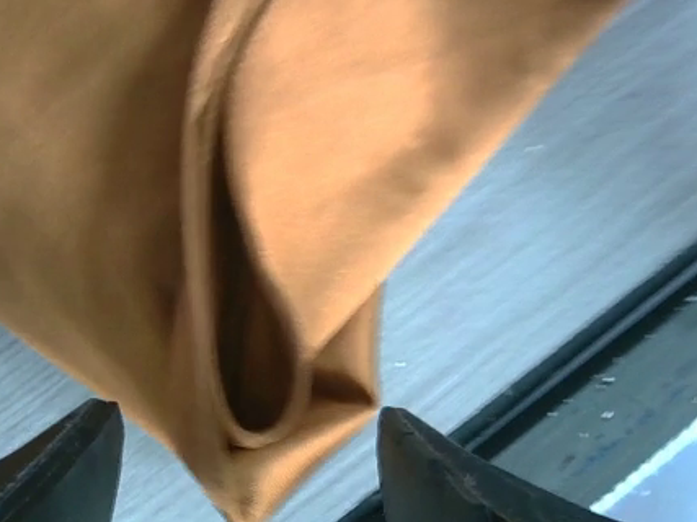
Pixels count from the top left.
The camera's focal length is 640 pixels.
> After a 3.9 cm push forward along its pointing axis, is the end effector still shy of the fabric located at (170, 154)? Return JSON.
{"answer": true}
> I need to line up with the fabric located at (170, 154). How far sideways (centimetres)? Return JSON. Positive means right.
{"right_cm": -2.0}
